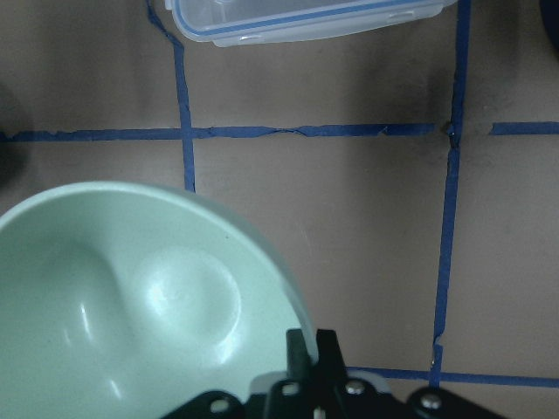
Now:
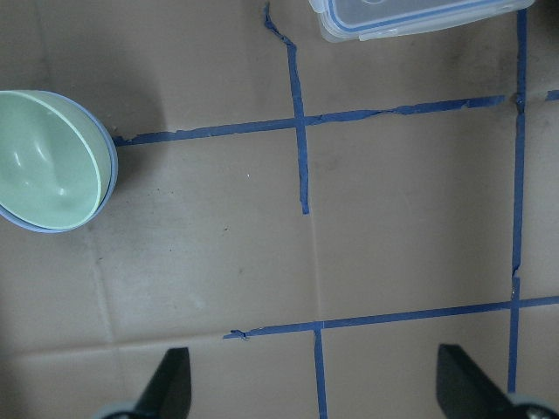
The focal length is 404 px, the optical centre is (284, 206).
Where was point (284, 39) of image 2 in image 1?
[169, 37]
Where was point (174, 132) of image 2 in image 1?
[54, 132]
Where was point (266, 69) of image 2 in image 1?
[151, 70]
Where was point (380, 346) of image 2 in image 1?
hidden
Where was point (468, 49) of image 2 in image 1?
[390, 62]
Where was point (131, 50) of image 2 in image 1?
[11, 39]
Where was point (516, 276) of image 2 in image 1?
[438, 343]
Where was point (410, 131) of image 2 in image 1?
[313, 156]
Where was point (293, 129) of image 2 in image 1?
[179, 141]
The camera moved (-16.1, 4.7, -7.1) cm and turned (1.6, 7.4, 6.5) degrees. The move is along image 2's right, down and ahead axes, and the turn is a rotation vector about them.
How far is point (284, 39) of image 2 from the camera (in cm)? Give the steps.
Match in image 1: (169, 37)
Lens distortion: small
With the camera's turn undone = (169, 37) rotated by (-1.6, -7.4, -6.5) degrees = (93, 60)
Disparity in x = 93 - 284 = -191 px
Pixels from centre = 93 - 284 = -191 px
Depth = (focal length · move right - pixels from centre · move ahead) / disparity = (404 · (-16.1) - (-191) · (-7.1)) / (-191) = (-6504.4 - 1356.1) / (-191) = -7860.5 / (-191) = 41.2 cm
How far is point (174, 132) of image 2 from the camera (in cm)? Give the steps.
Match in image 1: (54, 132)
Lens distortion: small
With the camera's turn undone = (54, 132) rotated by (-1.6, -7.4, -6.5) degrees = (-27, 169)
Disparity in x = -27 - 174 = -201 px
Pixels from centre = -27 - 284 = -311 px
Depth = (focal length · move right - pixels from centre · move ahead) / disparity = (404 · (-16.1) - (-311) · (-7.1)) / (-201) = (-6504.4 - 2208.1) / (-201) = -8712.5 / (-201) = 43.3 cm
